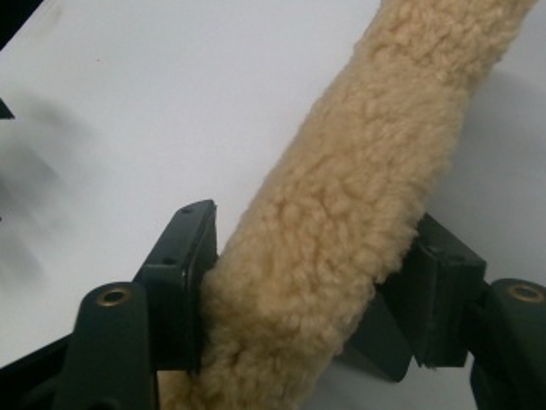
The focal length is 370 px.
- straight-line distance the fleece seen at (340, 212) to the spot at (220, 289): 31 mm.
- greater camera distance (the fleece seen at (340, 212), the spot at (120, 159)): The spot at (120, 159).
- the spot at (333, 43)–the spot at (354, 204) distance: 188 mm.
- greater camera distance (the spot at (333, 43), the spot at (220, 289)): The spot at (333, 43).
- lens-to-spot at (430, 258) distance: 76 mm.
- the spot at (159, 91) to the spot at (302, 376) dist: 255 mm.
- depth reading for the spot at (354, 204): 81 mm.
